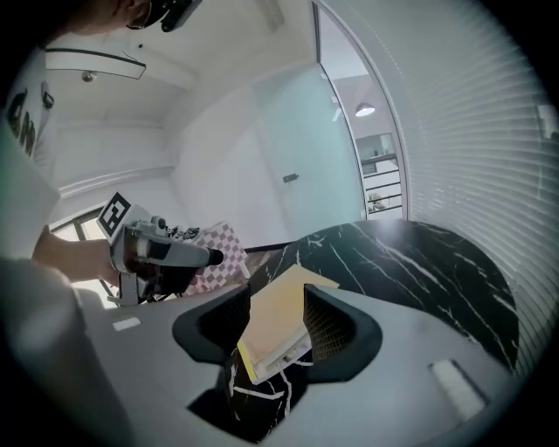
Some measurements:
Q1. How far is the book at (293,293) located from the spot at pixel (262,232)? A rough figure will do. Write numbers in words.
A1. six feet

Q2. How far is the spot at pixel (251,251) located from the spot at pixel (393,237)? A rough figure will do. Write numbers in words.
A2. seven feet

Q3. How far is the spot at pixel (253,193) located from the spot at pixel (255,113)? A rough figure will do. Write numbers in words.
A3. four feet

Q4. How far is the spot at pixel (223,270) located from the spot at pixel (272,209)? A rough figure will do. Write numbers in words.
A4. three feet

Q5. Hey, which is nearer the camera, the spot at pixel (262,232) or the book at (293,293)?
A5. the book at (293,293)

Q6. Can you tell how far the spot at pixel (272,209) is from the camera? A rough figure will do. Write numbers in words.
A6. six feet

